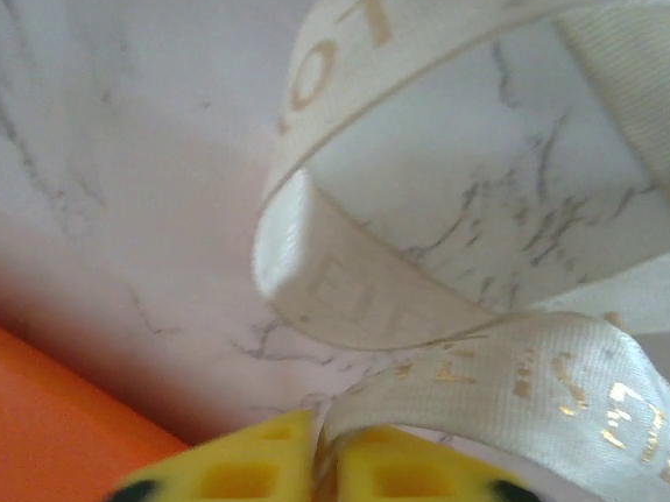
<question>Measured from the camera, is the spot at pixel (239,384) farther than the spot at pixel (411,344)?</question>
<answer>Yes.</answer>
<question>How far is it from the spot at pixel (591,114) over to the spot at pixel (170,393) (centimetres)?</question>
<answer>13.3</answer>
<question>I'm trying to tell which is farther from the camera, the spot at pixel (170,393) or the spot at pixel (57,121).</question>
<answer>spot at pixel (170,393)</answer>
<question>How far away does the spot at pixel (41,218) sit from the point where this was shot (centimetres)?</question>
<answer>11.4</answer>
